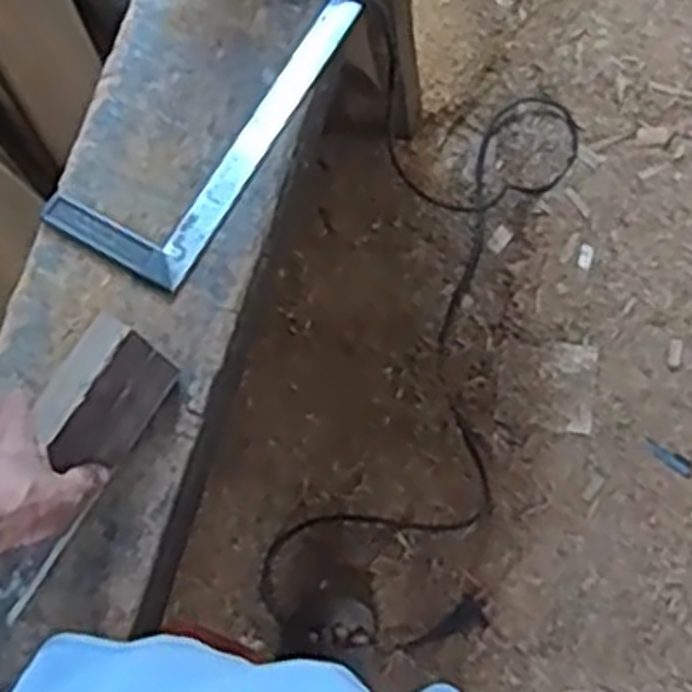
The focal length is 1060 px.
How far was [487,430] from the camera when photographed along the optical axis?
1.47 meters

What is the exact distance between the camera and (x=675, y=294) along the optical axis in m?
1.48

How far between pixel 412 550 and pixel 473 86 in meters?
0.67

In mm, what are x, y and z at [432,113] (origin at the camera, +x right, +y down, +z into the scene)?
(127, -341, 1541)

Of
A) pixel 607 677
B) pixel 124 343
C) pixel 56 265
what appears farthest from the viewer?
pixel 607 677

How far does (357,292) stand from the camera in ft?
4.87

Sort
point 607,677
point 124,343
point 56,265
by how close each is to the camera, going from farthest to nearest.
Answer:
1. point 607,677
2. point 56,265
3. point 124,343

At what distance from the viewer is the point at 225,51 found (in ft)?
2.99

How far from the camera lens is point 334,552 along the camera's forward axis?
56.05 inches

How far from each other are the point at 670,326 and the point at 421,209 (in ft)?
1.26

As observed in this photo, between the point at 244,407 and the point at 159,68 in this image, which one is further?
the point at 244,407

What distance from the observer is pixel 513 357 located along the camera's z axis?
4.861ft

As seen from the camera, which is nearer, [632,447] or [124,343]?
[124,343]

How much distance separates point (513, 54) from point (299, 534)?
760 millimetres

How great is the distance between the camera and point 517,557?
1.42 metres

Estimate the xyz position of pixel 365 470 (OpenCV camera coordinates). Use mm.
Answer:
(27, 165, 1447)

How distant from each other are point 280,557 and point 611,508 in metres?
0.44

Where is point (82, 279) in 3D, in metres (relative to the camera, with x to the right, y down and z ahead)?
(-0.212, -0.055, 0.863)

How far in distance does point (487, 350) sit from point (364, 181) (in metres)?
0.30

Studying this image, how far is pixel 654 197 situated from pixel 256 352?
615 mm

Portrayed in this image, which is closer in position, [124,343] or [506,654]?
[124,343]

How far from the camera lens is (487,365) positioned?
1484 mm

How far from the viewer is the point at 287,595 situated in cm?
141.2
